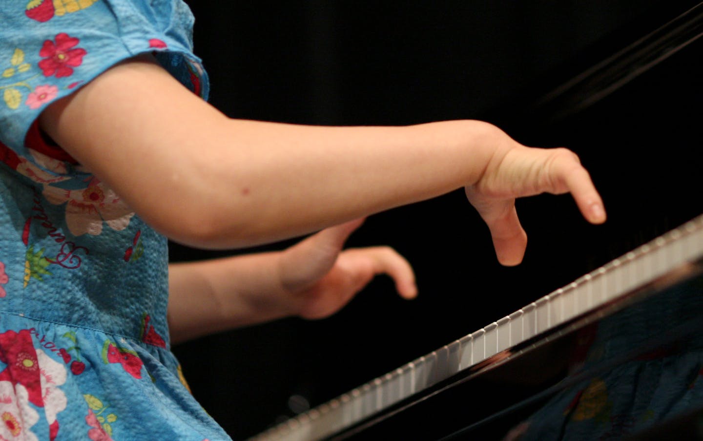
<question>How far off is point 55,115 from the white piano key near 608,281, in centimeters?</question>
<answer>They're about 35.6 cm apart.</answer>
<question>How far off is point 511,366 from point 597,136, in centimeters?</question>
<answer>They're about 32.9 cm apart.</answer>
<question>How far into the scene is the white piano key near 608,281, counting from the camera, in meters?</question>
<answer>The white piano key near 608,281 sits about 0.754 m away.</answer>
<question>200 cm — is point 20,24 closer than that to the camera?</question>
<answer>yes</answer>
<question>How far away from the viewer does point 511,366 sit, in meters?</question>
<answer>About 0.786 m from the camera.</answer>
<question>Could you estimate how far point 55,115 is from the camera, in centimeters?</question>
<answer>That's 73.8 cm.</answer>
